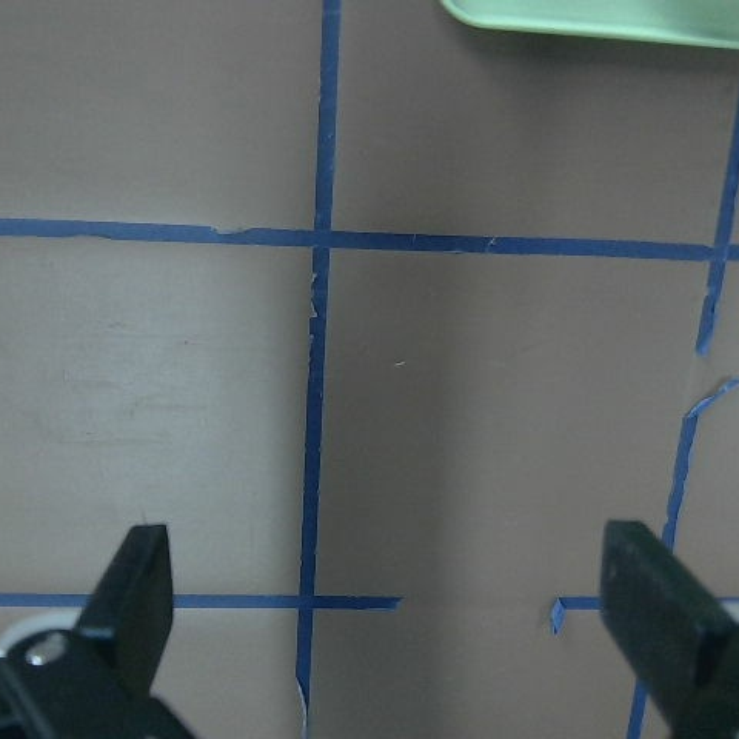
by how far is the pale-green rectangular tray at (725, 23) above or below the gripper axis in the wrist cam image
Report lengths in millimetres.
175 mm up

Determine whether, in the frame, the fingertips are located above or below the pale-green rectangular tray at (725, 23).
below

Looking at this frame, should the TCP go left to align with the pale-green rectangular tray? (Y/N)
N

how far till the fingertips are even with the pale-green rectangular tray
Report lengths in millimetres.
284 mm

